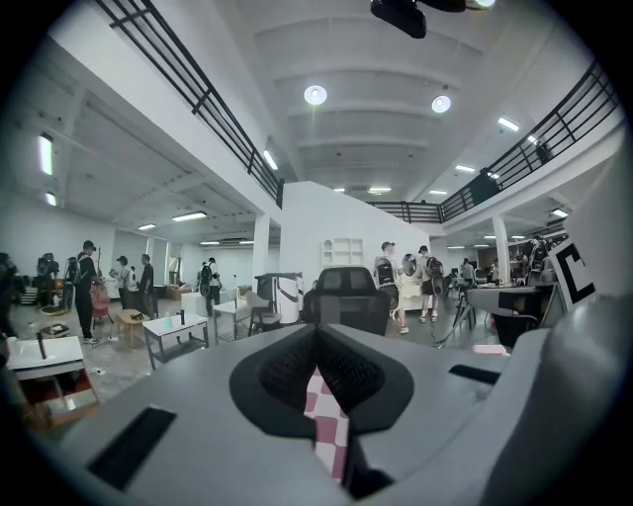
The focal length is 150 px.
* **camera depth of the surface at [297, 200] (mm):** 4034
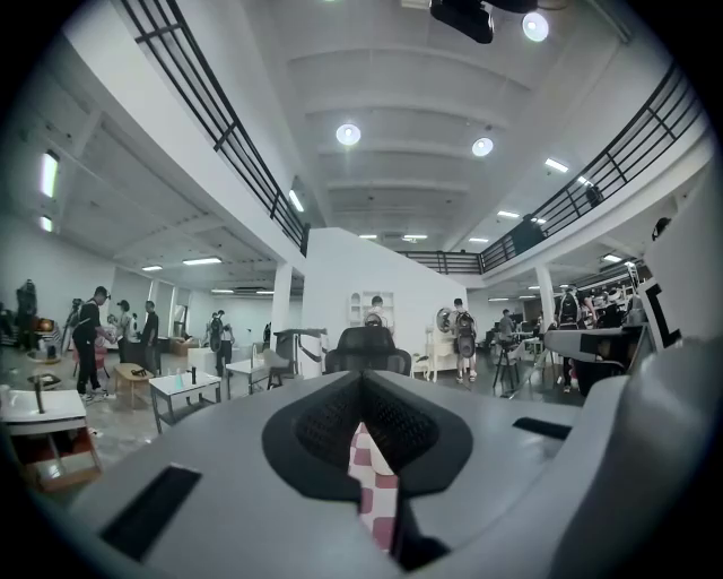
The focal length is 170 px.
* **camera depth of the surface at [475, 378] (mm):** 2785
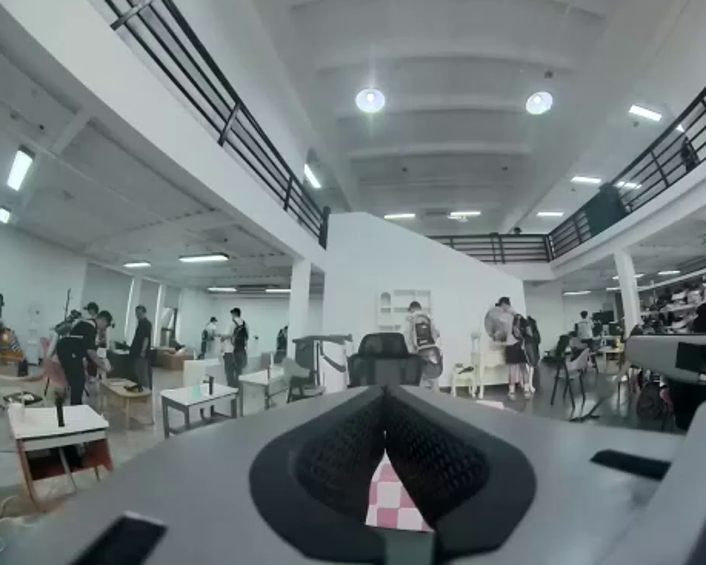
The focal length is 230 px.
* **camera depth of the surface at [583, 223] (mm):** 3825
